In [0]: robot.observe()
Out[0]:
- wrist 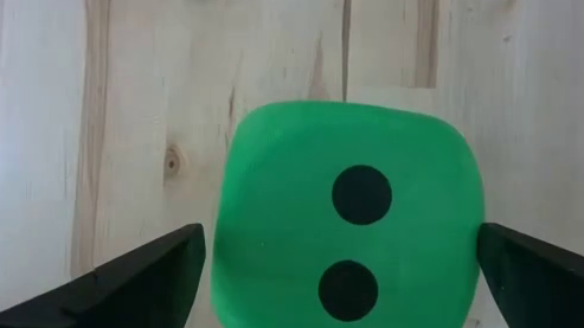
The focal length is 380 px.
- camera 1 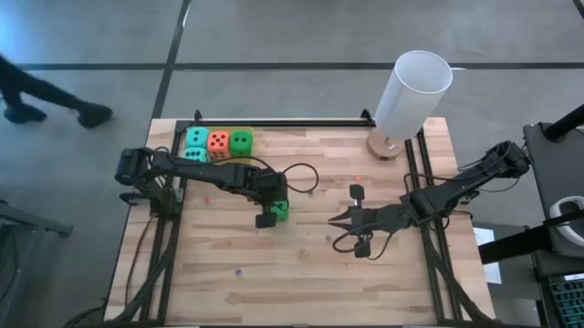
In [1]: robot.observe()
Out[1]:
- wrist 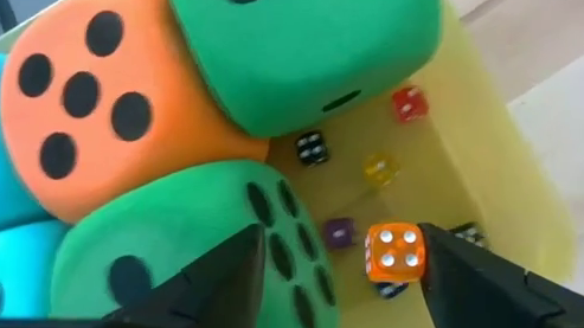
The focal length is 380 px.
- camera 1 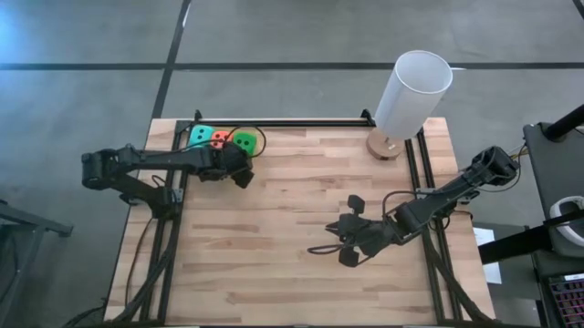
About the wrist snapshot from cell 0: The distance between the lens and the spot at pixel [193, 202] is nineteen centimetres.
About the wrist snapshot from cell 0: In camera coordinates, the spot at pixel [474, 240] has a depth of eleven centimetres.
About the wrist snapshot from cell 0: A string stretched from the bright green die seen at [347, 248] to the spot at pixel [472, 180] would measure four centimetres.
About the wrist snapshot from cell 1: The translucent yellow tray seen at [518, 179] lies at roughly seventeen centimetres from the camera.
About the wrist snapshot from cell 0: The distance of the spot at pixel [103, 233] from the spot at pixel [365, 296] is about fourteen centimetres.
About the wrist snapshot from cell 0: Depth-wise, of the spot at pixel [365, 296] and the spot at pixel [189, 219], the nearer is the spot at pixel [365, 296].
